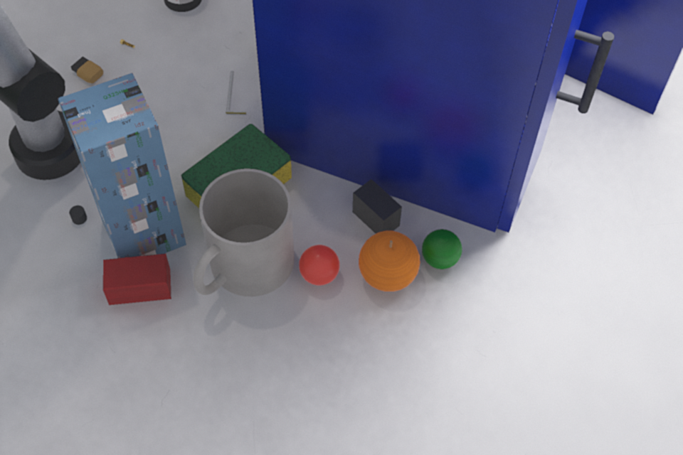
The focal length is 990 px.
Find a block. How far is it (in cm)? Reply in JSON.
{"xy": [136, 279], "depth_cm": 100.8}
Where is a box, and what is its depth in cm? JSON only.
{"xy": [125, 166], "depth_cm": 91.9}
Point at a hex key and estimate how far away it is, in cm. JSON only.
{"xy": [229, 97], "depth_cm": 117.7}
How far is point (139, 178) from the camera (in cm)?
94.2
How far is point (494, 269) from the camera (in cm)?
106.0
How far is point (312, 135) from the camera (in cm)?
107.6
